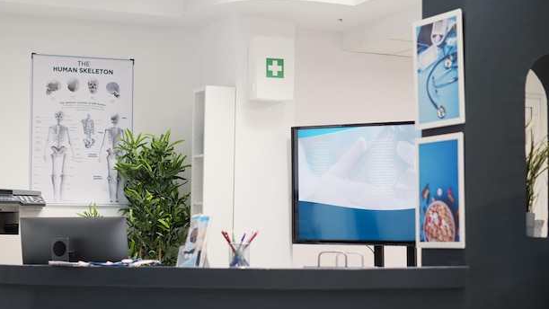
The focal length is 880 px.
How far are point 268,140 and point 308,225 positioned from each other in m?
0.86

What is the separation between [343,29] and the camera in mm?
8761

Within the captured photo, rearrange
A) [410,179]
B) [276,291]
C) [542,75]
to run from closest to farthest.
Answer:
[276,291], [542,75], [410,179]

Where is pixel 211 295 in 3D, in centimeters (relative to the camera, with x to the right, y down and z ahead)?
(-29, 64, 401)

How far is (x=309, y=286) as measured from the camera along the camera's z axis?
13.1ft

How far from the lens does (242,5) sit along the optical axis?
7708 mm

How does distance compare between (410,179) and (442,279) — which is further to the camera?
(410,179)

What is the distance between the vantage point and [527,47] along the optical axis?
4578 mm

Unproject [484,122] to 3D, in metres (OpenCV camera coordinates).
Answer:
(1.05, -0.16, 4.43)

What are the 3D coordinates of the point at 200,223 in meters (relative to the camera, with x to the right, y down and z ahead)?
(-0.38, 0.35, 4.53)

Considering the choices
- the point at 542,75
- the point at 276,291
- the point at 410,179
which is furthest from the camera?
the point at 410,179

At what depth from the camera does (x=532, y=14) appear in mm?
4614

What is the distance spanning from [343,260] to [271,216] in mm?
1149

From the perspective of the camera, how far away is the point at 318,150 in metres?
7.96

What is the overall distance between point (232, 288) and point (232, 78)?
418 cm

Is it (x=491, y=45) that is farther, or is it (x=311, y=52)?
(x=311, y=52)

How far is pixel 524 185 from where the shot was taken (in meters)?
4.52

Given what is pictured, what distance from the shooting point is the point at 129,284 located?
402 cm

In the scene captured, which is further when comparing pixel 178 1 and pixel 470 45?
pixel 178 1

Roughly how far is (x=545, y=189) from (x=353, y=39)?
2630mm

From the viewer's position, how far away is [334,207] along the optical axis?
7.84 metres

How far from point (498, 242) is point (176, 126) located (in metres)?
4.67

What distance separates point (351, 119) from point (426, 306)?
482cm
